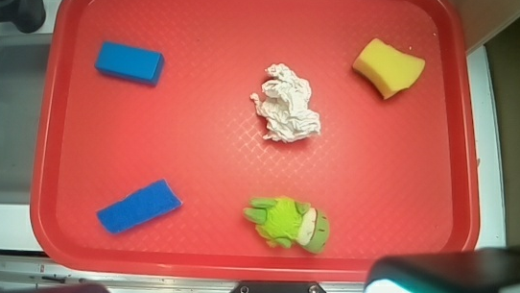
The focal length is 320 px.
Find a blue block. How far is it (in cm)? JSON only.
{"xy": [130, 61], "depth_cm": 29.2}
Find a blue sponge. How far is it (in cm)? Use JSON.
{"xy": [139, 207], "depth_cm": 27.4}
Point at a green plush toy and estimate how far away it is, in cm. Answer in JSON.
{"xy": [288, 222], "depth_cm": 26.0}
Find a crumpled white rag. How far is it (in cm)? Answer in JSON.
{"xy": [288, 103], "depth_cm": 27.7}
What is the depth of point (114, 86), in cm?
30.0
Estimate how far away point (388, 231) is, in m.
0.287
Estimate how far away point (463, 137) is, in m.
0.287
